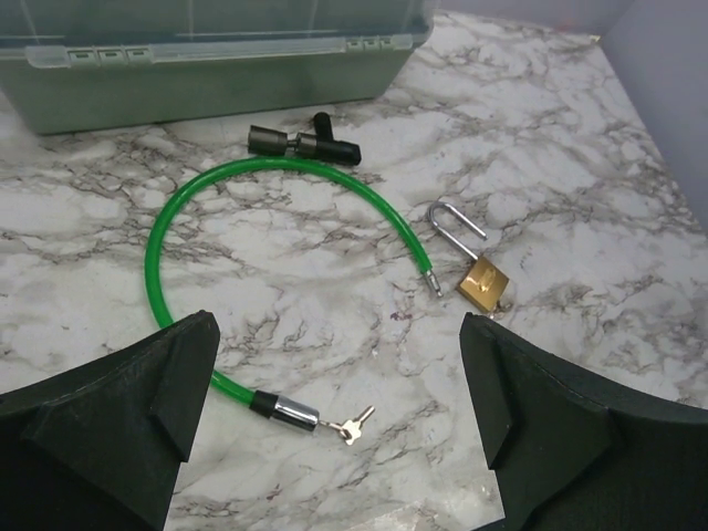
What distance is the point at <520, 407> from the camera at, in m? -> ~0.098m.
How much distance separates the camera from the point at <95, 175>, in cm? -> ~40.9cm.
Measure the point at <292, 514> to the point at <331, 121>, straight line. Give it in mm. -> ~424mm.
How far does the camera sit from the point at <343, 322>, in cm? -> ~43.2cm.
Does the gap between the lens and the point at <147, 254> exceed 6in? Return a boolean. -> True
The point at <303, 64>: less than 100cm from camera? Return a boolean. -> True
